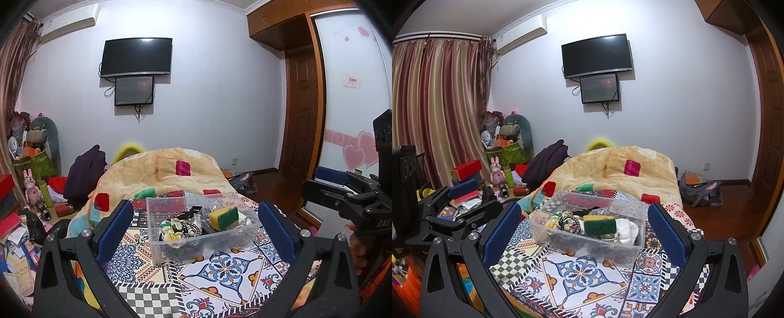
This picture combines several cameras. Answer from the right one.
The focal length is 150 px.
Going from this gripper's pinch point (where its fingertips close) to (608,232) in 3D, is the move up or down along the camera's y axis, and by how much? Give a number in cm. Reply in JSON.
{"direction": "down", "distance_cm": 10.4}

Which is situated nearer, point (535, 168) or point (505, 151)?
point (535, 168)

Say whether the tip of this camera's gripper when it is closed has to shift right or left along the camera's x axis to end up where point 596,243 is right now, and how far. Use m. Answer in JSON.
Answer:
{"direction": "right", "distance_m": 0.025}

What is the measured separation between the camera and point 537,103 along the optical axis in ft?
5.790

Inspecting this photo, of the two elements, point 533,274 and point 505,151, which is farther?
point 505,151

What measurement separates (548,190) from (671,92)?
4.793 ft

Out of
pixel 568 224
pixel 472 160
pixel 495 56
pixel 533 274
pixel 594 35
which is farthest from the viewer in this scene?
pixel 495 56

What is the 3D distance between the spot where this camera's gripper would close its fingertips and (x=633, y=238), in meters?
0.223

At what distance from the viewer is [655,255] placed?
27.9 centimetres

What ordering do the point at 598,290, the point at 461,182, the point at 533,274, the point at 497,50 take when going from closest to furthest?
the point at 598,290, the point at 533,274, the point at 461,182, the point at 497,50

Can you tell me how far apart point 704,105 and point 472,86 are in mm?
2937

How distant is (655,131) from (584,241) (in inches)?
58.00

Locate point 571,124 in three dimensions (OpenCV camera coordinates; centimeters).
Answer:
(-14.9, -44.0, 173.0)

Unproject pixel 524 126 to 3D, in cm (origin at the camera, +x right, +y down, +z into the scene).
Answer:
(-76.0, -46.9, 181.0)

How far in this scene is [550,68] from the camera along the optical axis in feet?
5.086

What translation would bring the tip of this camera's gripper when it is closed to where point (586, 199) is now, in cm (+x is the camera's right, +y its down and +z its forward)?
(0.6, 7.3, 30.7)

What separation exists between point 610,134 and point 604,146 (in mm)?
145

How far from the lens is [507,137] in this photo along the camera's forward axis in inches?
71.65

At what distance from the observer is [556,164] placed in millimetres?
1013

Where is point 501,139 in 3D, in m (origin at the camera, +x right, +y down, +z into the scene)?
(-0.967, -0.269, 1.593)

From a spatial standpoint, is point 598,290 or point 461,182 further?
point 461,182

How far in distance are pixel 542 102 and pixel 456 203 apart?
4.865ft

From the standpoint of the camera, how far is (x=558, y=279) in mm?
239

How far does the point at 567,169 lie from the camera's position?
0.930m

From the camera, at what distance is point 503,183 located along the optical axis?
113.5 cm

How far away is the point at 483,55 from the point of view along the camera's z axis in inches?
58.39

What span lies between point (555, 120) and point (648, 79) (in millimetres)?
1168
